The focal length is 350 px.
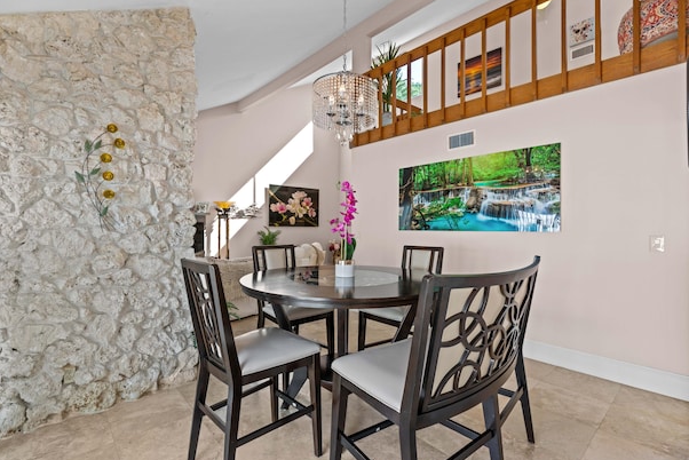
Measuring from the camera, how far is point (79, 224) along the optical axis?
2.11 meters

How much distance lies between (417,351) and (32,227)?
7.18ft

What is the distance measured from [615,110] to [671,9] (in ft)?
2.24

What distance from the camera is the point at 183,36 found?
2564 millimetres

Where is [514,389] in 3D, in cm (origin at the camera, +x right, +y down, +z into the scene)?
(114, 107, 240)

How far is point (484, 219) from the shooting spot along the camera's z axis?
3276 mm

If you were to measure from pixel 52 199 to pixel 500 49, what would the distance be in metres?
4.60

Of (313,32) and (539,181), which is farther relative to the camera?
(313,32)

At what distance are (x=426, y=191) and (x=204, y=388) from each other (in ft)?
9.24

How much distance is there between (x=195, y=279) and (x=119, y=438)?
106cm

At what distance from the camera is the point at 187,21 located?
8.46 feet

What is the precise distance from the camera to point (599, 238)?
2643 mm

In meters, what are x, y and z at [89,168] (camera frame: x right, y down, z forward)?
(-1.56, -0.38, 2.14)

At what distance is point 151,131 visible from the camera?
2388 mm

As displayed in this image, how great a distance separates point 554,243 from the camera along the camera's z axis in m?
2.88

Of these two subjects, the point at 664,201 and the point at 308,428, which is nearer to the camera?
the point at 308,428

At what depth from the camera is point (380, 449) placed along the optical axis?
5.87 feet

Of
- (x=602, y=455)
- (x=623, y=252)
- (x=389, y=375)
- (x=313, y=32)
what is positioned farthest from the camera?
(x=313, y=32)

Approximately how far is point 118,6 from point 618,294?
3.93 metres

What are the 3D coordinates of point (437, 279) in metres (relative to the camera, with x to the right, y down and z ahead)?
(0.28, 0.15, 1.07)

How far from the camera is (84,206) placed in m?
2.12

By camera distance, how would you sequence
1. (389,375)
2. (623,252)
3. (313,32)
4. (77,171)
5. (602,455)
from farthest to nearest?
(313,32) > (623,252) > (77,171) > (602,455) > (389,375)
